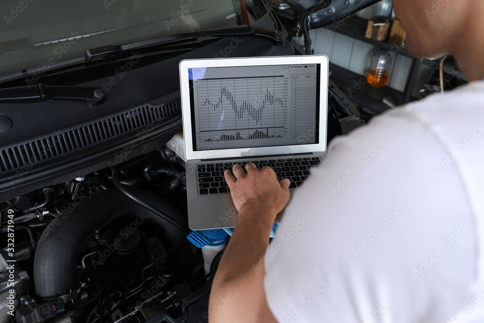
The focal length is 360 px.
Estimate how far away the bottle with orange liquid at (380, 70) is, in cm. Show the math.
Edge pixels: (384, 49), (375, 87)
Real size ~ 30.3 cm
Apparent size = sqrt((384 - 375)**2 + (87 - 49)**2) = 39 px
Depth = focal length * real size / apparent size = 360 * 30.3 / 39 = 279.7 cm
